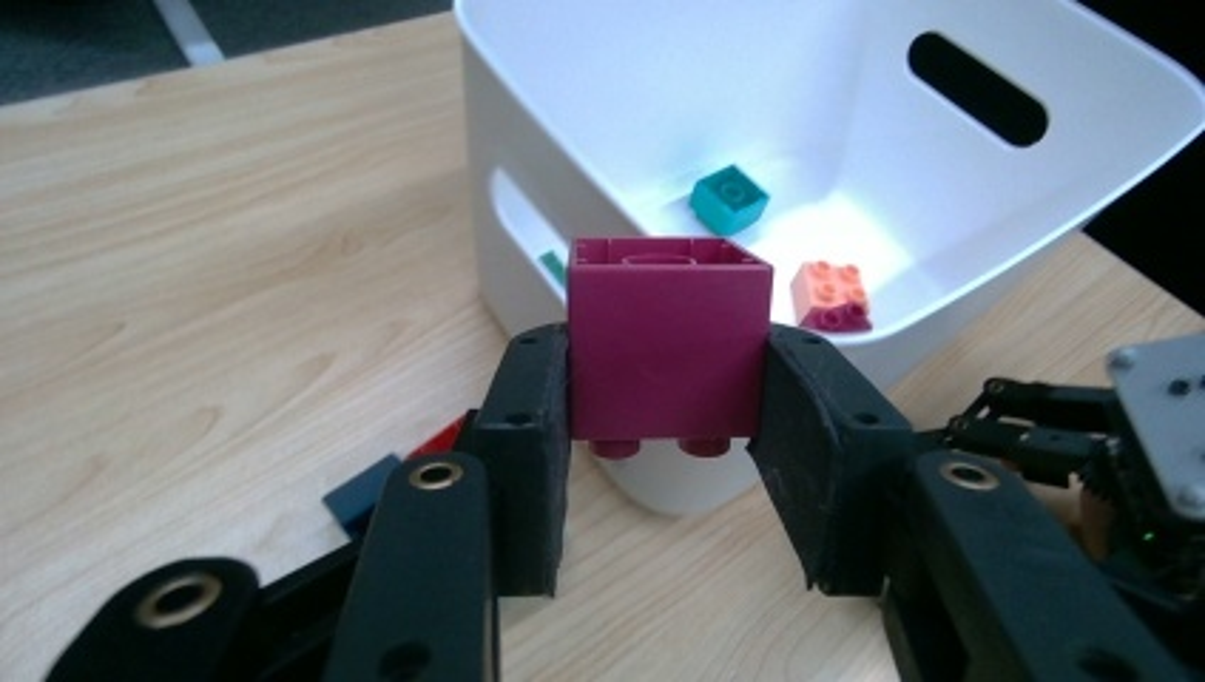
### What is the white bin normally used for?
It is used for storing or carrying things.

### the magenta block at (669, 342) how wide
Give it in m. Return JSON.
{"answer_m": 0.030}

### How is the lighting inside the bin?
Bright, with a glare spot at the bottom.

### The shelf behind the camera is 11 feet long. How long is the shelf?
11 feet

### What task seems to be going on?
A gripper seems to be putting toy blocks into a white bin.

